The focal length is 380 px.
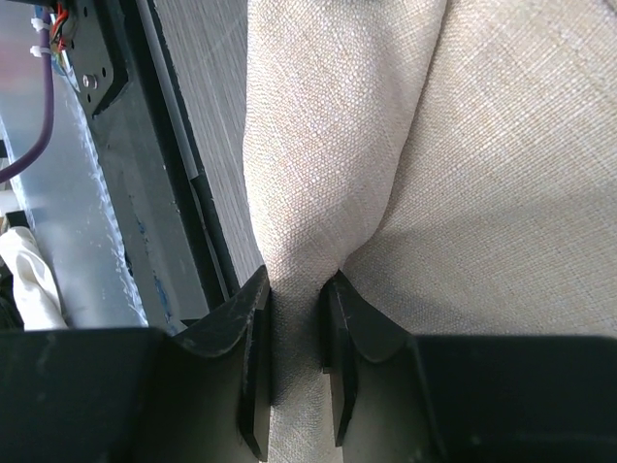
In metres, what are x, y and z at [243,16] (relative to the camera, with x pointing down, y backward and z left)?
(-0.089, -0.156, 0.027)

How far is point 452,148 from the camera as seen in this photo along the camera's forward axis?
0.108 meters

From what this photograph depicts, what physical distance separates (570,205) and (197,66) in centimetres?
17.1

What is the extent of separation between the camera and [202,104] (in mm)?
193

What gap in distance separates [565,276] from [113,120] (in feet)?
0.934

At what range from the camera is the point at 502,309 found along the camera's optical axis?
108 millimetres

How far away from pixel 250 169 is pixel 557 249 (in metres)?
0.090

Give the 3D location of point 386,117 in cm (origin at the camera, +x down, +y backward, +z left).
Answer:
(-3.3, -11.0, -2.3)

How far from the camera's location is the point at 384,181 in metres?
0.119

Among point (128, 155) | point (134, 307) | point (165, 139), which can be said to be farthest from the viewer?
point (134, 307)

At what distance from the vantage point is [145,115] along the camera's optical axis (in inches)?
9.31

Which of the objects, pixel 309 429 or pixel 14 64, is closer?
pixel 309 429

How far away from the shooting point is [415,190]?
0.392ft

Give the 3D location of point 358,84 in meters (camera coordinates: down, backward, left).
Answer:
(-0.041, -0.107, -0.014)

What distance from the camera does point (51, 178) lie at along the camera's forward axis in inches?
16.76

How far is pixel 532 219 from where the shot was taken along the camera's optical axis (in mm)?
97

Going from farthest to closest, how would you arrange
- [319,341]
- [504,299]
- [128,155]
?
[128,155], [319,341], [504,299]

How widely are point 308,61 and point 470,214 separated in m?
0.065

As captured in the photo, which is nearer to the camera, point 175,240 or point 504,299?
point 504,299

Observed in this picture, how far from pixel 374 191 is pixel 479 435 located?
3.70 inches

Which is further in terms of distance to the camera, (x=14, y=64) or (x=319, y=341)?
(x=14, y=64)

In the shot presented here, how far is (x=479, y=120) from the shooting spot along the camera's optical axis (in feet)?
0.331
